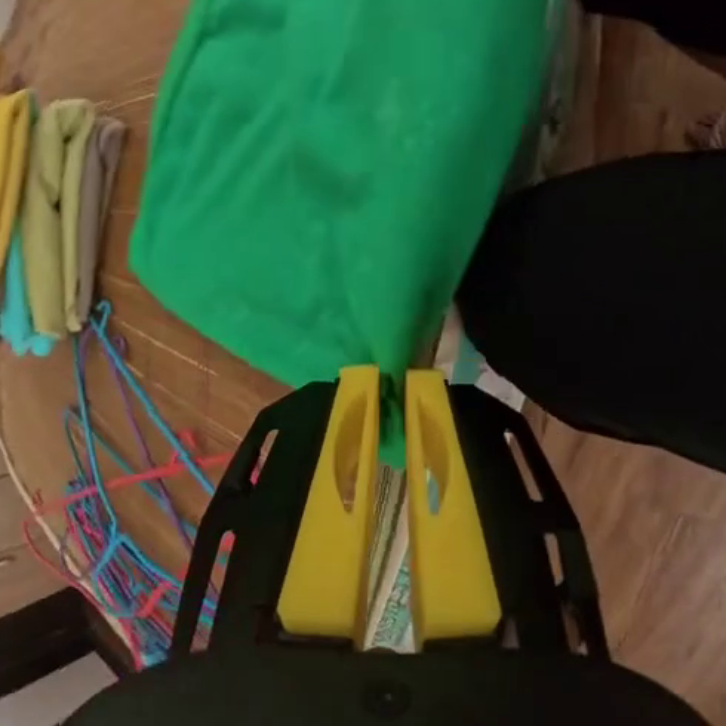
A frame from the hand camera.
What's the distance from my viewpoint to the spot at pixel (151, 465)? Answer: It's 38.5 cm away.
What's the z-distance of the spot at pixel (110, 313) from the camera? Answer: It's roughly 41.5 cm from the lens.
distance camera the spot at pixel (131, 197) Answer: It's about 37.5 cm away.
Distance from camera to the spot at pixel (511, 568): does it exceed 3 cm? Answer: yes
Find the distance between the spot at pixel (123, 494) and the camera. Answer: Approximately 44.9 cm.
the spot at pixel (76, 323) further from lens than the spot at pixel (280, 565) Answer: yes
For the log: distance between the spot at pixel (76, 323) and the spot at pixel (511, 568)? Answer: It comes to 50.5 cm.
